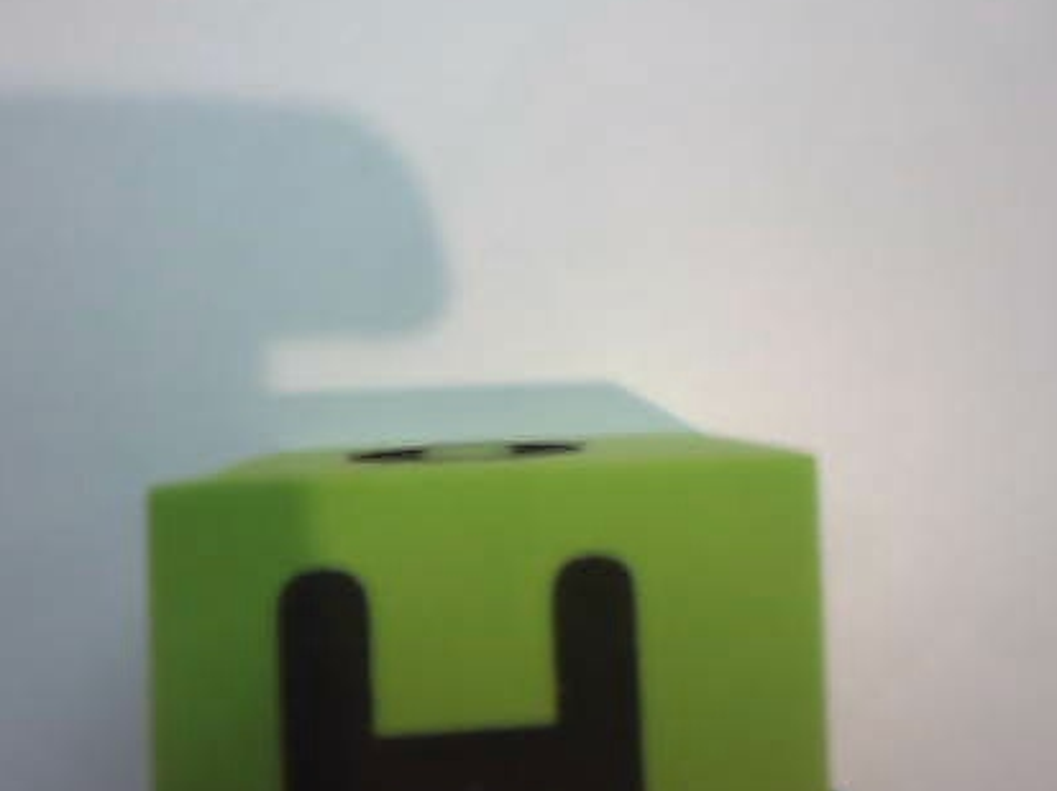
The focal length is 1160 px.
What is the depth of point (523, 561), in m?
0.080
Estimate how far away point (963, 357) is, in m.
0.142
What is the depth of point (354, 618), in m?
0.078
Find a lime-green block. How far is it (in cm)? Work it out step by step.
Location: (487, 710)
Edges: (154, 720), (824, 708)
Span in pixels = sqrt((824 - 154)^2 + (720 - 708)^2) = 670 px
Physical span ≈ 4.6 cm
Depth = focal length * physical span / span in pixels = 1160 * 4.6 / 670 = 8.0 cm
